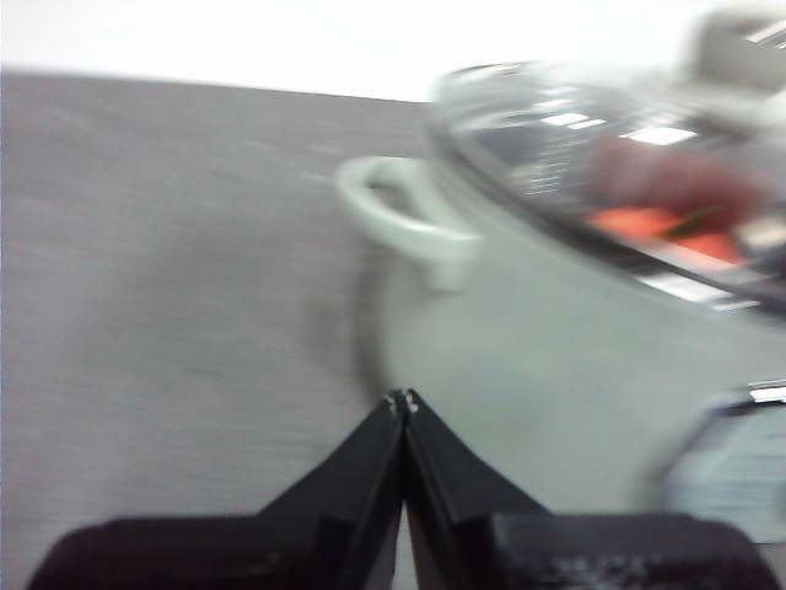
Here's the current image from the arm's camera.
For the fingers to line up with the lid at column 696, row 171, the hand should shift 14.0 cm right.
Seen from the camera, the lid at column 696, row 171 lies at a depth of 26.7 cm.
